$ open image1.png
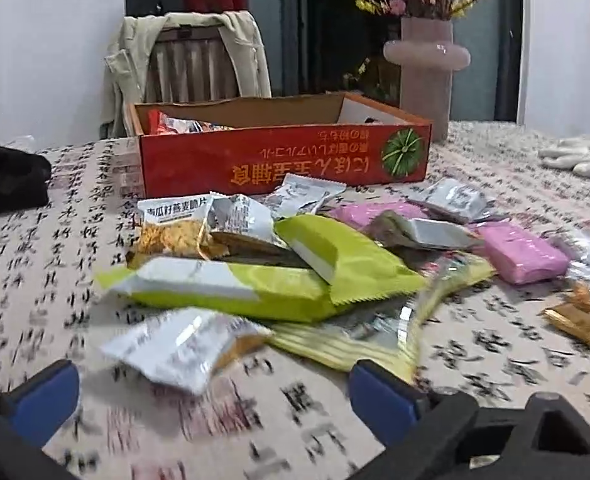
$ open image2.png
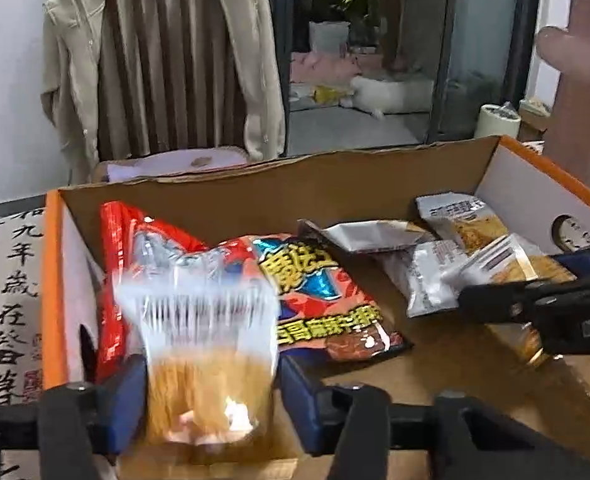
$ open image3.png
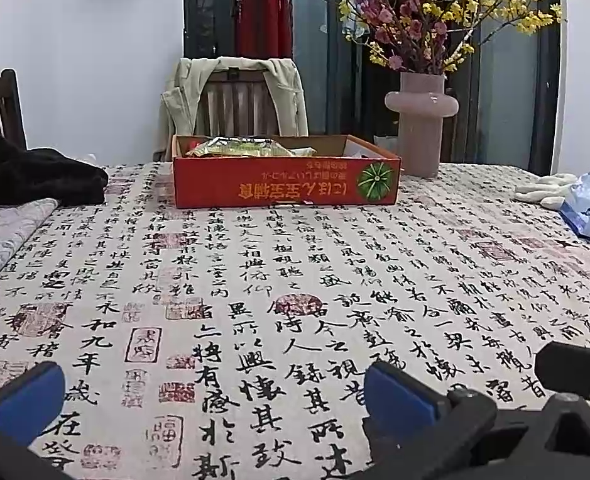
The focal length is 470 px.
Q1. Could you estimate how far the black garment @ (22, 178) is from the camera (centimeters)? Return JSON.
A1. {"value_cm": 59.5}

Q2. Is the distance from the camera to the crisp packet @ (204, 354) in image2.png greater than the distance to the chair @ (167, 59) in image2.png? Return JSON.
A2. {"value": false}

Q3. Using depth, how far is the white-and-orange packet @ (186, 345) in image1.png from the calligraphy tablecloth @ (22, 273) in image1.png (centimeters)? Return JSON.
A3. {"value_cm": 17.7}

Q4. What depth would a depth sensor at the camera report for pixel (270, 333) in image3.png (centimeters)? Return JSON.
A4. {"value_cm": 34.3}

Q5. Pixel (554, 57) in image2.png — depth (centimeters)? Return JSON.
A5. {"value_cm": 35.8}

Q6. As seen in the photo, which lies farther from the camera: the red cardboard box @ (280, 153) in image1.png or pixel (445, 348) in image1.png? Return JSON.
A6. {"value": "red cardboard box @ (280, 153) in image1.png"}

